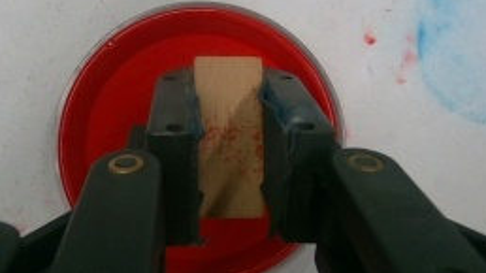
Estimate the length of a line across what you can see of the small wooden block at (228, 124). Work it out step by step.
Physical span ≈ 3.9 cm
Opposite edges: (227, 56), (231, 216)
Apparent span = √((231 − 227)² + (216 − 56)²) = 160 px
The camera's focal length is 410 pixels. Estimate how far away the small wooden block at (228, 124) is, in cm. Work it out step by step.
Distance = focal length × physical span / apparent span = 410 × 3.9 / 160 = 10.0 cm
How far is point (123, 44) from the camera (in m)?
0.111
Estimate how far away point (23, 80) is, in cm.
12.7
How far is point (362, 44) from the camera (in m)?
0.125
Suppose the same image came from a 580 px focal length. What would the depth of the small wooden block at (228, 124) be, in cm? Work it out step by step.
Distance = focal length × physical span / apparent span = 580 × 3.9 / 160 = 14.1 cm
